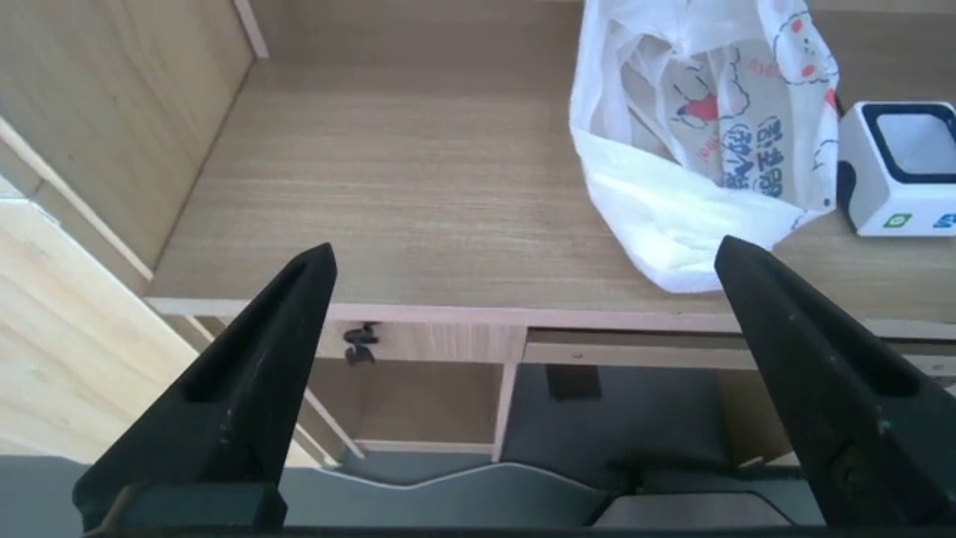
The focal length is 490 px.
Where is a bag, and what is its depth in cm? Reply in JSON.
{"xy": [702, 135], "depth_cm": 50.6}
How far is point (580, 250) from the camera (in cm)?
42.7
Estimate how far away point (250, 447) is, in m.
0.085
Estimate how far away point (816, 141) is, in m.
0.401
